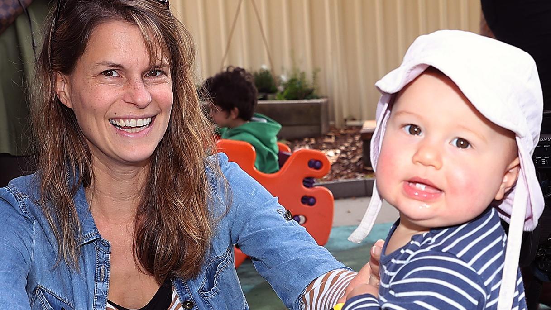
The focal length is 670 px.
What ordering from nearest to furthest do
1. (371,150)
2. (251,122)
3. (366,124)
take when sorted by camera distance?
1. (371,150)
2. (251,122)
3. (366,124)

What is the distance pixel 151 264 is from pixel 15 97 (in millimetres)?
742

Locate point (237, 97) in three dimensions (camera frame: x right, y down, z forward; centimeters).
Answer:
(-23, -35, 403)

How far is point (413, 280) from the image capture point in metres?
0.85

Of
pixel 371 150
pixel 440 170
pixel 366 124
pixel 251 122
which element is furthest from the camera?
pixel 366 124

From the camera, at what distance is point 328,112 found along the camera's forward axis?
7.74 metres

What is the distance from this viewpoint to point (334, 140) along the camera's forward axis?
6899 millimetres

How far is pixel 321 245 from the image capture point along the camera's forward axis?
3.48m

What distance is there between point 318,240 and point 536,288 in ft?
5.11

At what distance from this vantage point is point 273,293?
10.3ft

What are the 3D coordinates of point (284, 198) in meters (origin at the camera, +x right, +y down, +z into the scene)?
(0.04, 0.22, 3.41)

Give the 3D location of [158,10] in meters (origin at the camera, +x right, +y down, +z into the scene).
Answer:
(-0.27, -0.34, 1.58)

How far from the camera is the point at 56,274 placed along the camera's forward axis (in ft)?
4.96

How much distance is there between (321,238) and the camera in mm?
3489

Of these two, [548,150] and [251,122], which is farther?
[251,122]

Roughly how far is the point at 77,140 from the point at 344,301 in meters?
0.80

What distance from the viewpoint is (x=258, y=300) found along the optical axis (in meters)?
3.06

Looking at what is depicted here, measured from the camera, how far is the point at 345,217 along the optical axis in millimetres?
4547

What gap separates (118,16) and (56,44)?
175 mm

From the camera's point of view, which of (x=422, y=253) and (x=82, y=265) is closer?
(x=422, y=253)

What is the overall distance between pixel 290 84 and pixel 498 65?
6491 millimetres

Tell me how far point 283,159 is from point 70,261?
7.85ft

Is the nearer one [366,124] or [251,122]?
[251,122]
